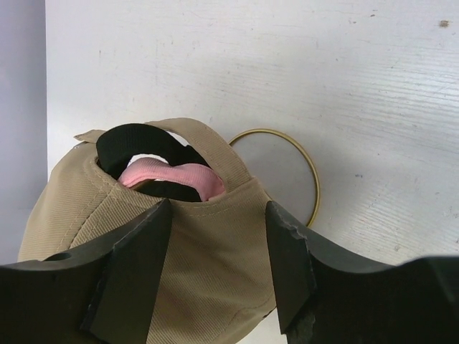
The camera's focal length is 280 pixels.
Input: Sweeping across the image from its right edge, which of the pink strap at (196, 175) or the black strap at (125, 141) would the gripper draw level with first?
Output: the pink strap
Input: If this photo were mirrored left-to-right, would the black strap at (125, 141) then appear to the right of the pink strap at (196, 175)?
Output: yes
